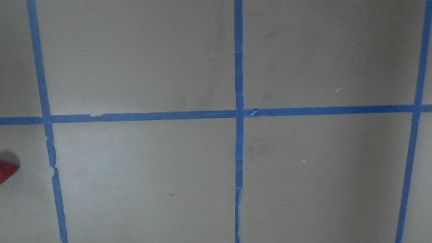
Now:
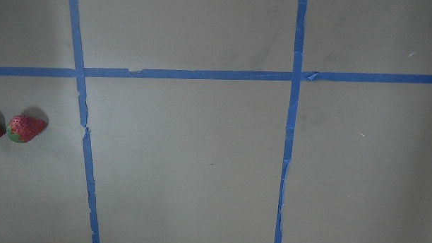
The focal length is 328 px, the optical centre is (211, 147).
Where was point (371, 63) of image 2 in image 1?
[304, 99]
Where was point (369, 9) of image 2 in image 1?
[297, 54]
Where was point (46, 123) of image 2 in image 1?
[17, 166]
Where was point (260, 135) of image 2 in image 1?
[212, 167]
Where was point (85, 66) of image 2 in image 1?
[51, 113]
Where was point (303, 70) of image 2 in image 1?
[245, 108]
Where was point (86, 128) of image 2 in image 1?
[55, 168]
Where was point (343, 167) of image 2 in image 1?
[290, 191]
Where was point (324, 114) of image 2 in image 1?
[267, 144]
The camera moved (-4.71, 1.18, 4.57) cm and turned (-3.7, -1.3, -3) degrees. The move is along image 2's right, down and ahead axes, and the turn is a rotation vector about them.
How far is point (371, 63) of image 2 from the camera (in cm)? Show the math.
Match in image 1: (304, 99)
Lens distortion: small
With the camera's turn undone = (304, 99) rotated by (3.7, 1.3, 3) degrees = (316, 82)
Disparity in x = 316 - 371 = -55 px
Pixels from centre = 316 - 211 = 105 px
Depth = (focal length · move right - pixels from centre · move ahead) / disparity = (328 · (-4.71) - 105 · 4.57) / (-55) = (-1544.88 - 479.85) / (-55) = -2024.73 / (-55) = 36.8 cm
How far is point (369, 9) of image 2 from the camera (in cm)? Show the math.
Match in image 1: (297, 54)
Lens distortion: small
With the camera's turn undone = (297, 54) rotated by (3.7, 1.3, 3) degrees = (312, 35)
Disparity in x = 312 - 369 = -57 px
Pixels from centre = 312 - 211 = 101 px
Depth = (focal length · move right - pixels from centre · move ahead) / disparity = (328 · (-4.71) - 101 · 4.57) / (-57) = (-1544.88 - 461.57) / (-57) = -2006.45 / (-57) = 35.2 cm
